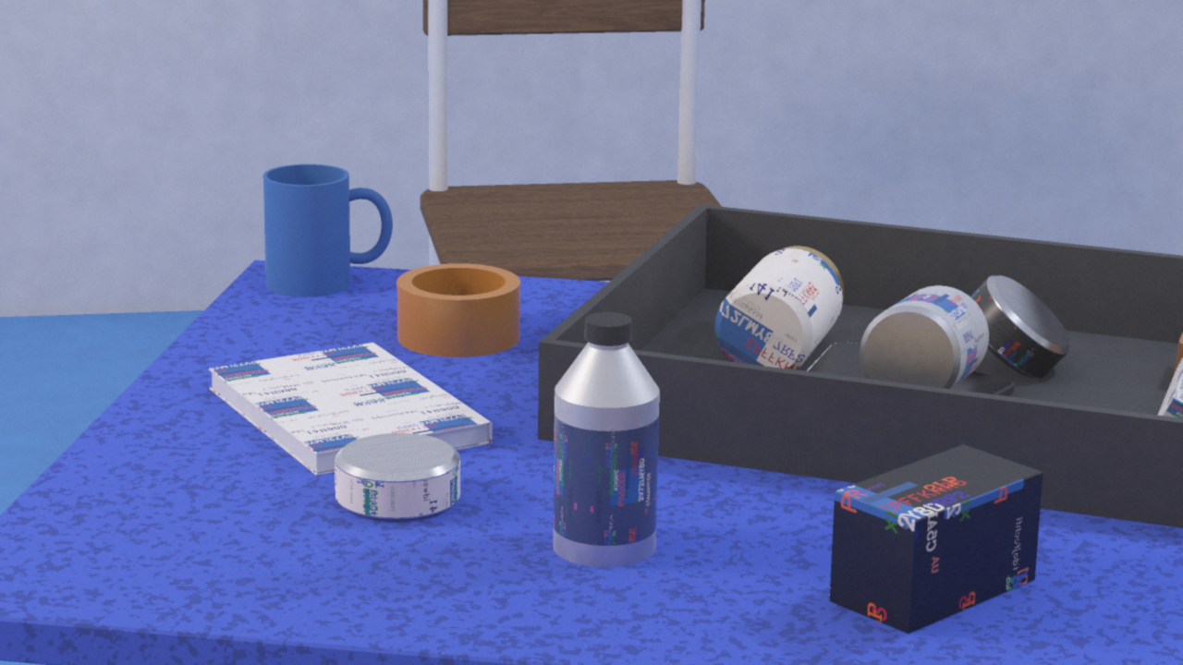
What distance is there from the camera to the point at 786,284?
201.8cm

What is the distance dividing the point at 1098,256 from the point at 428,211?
1.818m

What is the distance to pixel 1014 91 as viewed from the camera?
4.975 metres

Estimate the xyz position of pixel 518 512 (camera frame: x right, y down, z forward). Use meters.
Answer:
(-0.050, 0.122, 1.780)

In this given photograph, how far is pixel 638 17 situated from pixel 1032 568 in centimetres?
232.4

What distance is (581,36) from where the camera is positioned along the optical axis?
480.7 cm

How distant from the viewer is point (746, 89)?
488.9 centimetres

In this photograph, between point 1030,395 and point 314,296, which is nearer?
point 1030,395

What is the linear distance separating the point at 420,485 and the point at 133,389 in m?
0.349

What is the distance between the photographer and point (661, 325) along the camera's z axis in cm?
214.7

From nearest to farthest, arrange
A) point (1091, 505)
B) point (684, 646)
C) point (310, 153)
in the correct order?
1. point (684, 646)
2. point (1091, 505)
3. point (310, 153)

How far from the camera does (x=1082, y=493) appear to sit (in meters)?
1.786

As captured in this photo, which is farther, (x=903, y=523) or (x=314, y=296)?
(x=314, y=296)

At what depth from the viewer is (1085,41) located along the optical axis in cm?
496.6

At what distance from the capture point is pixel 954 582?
5.319ft

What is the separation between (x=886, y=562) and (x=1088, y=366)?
1.754 ft

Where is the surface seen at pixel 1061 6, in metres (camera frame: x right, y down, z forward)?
(0.884, -0.613, 4.937)

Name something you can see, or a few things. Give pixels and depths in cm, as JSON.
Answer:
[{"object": "can", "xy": [397, 477], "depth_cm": 174.7}, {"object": "mug", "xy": [314, 229], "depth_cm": 221.2}]
